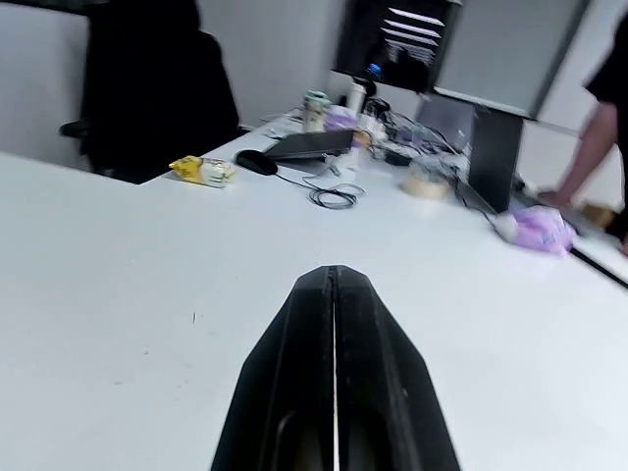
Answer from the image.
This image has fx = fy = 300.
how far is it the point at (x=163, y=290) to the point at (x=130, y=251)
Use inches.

3.3

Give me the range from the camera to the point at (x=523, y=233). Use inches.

24.3

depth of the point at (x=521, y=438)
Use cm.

25.6

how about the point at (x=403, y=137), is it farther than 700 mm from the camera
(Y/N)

Y

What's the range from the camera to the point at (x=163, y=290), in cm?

30.7

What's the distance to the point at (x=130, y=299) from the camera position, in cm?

28.8

